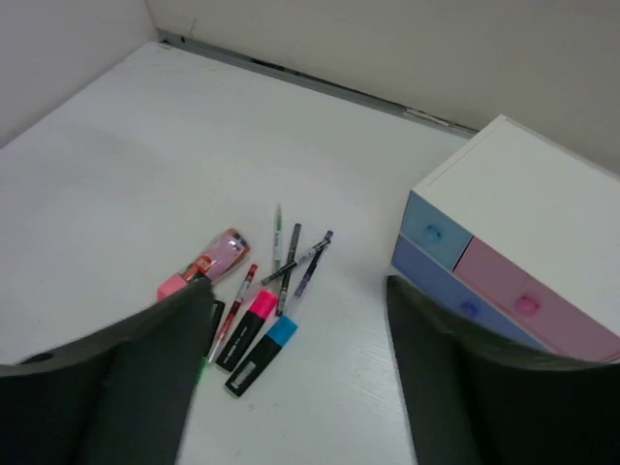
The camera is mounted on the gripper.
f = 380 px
Input: Which one is more in the foreground, the point at (360, 186) or the point at (392, 442)?
Output: The point at (392, 442).
Input: Is the point at (93, 42) located more distant from the camera compared to the point at (254, 256)? Reply YES or NO.
Output: YES.
Input: I need the actual distance from the point at (578, 66) to the point at (16, 309), not the on-screen one.
Output: Around 84.0cm.
Input: The point at (254, 256) and the point at (392, 442): distance?
Output: Around 28.5cm.
